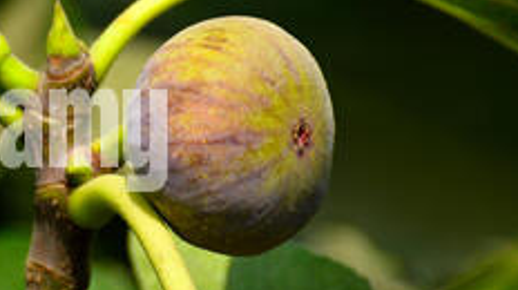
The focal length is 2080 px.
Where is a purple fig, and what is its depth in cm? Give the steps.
Location: (240, 134)
Opposite edges: (231, 16), (251, 253)
Apparent size = √((251 - 231)² + (253 - 16)²) = 238 px
Real size ≈ 4.5 cm
Distance = focal length · real size / apparent size = 2080 · 4.5 / 238 = 39.3 cm
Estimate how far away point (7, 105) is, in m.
0.420
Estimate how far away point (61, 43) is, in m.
0.411
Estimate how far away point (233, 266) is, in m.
0.472
